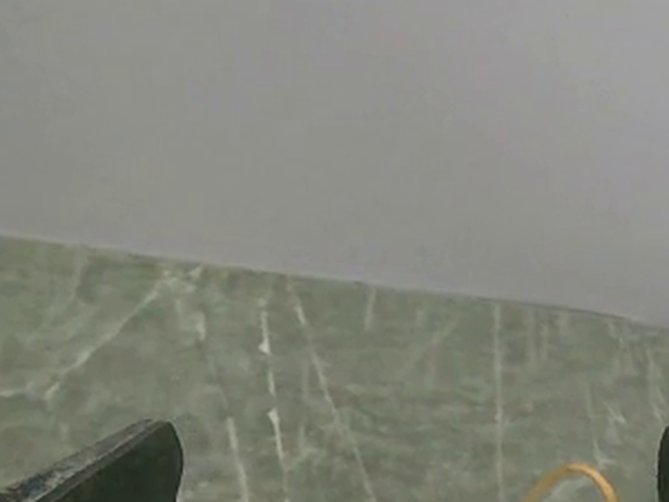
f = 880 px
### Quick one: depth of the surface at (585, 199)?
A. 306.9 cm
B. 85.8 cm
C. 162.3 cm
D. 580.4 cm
B

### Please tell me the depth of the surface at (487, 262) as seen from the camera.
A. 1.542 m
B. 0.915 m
B

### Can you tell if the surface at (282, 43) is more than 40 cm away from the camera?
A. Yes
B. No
A

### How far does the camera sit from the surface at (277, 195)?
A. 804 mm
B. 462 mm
A

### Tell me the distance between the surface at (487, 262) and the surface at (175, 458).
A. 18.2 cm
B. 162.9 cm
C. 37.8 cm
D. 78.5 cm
D

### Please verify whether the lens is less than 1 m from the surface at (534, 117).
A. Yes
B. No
A

